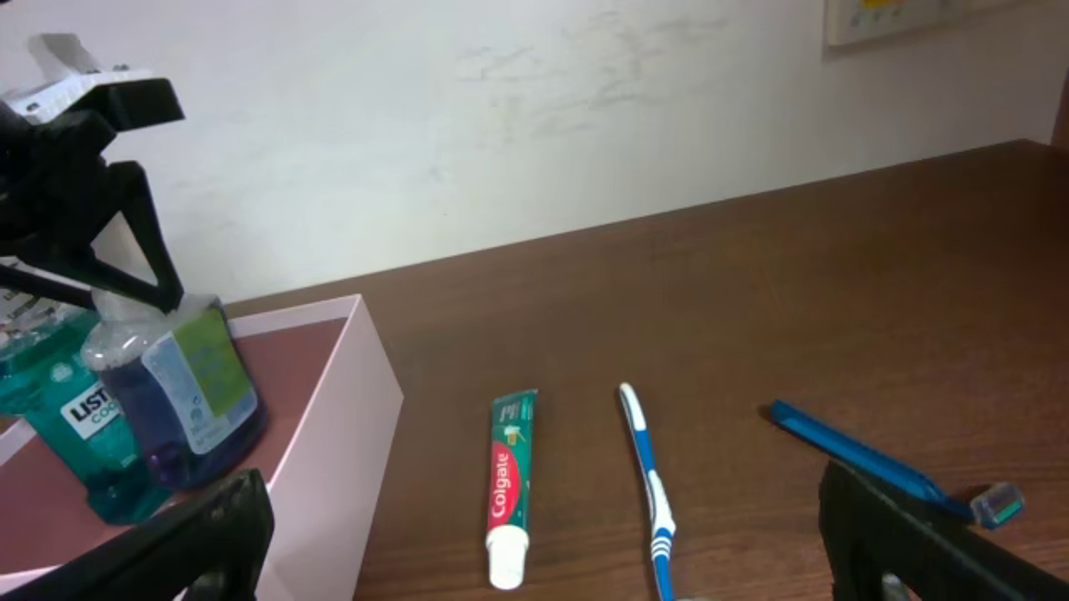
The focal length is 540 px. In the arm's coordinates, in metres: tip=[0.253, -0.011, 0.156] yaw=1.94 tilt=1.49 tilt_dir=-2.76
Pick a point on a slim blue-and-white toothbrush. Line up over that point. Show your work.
Slim blue-and-white toothbrush: pixel (653, 488)
Going straight down, the gripper lands: below the image
Gap right in the image: about 0.034 m
Gap up in the image: about 0.130 m
Image right, in the arm's axes = (cos(yaw), sin(yaw)) = (cos(1.94), sin(1.94)) = (-0.361, 0.933)
Image up, in the arm's axes = (-sin(yaw), cos(yaw)) = (-0.933, -0.361)
Move = gap right * image right + gap up * image up = 0.034 * (-0.361, 0.933) + 0.130 * (-0.933, -0.361) = (-0.134, -0.015) m
Target = tip + move = (0.253, -0.011) + (-0.134, -0.015) = (0.119, -0.026) m
Distance to move = sqrt((-0.134)^2 + (-0.015)^2) = 0.135 m
Lined up already (within 0.02 m)? 0.135 >= 0.02, so no
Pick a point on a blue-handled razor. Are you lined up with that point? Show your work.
Blue-handled razor: pixel (877, 459)
Going straight down, the gripper lands: below the image
Gap right in the image: about 0.149 m
Gap up in the image: about 0.134 m
Image right, in the arm's axes = (cos(yaw), sin(yaw)) = (cos(1.94), sin(1.94)) = (-0.361, 0.933)
Image up, in the arm's axes = (-sin(yaw), cos(yaw)) = (-0.933, -0.361)
Move = gap right * image right + gap up * image up = 0.149 * (-0.361, 0.933) + 0.134 * (-0.933, -0.361) = (-0.179, 0.091) m
Target = tip + move = (0.253, -0.011) + (-0.179, 0.091) = (0.074, 0.080) m
Distance to move = sqrt((-0.179)^2 + 0.091^2) = 0.201 m
Lined up (within 0.02 m)? 0.201 >= 0.02, so no
